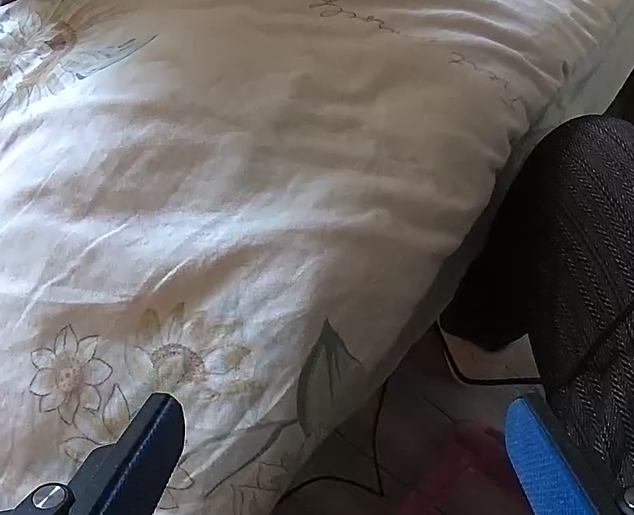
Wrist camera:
Input: What depth would a depth sensor at the camera report for pixel (382, 253) in meters?
Output: 0.221
Input: What is the distance between the camera and pixel (555, 181) in meters?
Output: 0.271
Input: how far away is pixel (141, 511) from the camera in this shot
Answer in meters.
Output: 0.086
Input: Please estimate how far pixel (141, 511) lies from pixel (555, 181). Answer in meters.
Output: 0.284
Input: From the viewpoint of this shot, is pixel (592, 428) under 0.3 m away? Write 1 for yes and 0 for no.
Output: 1
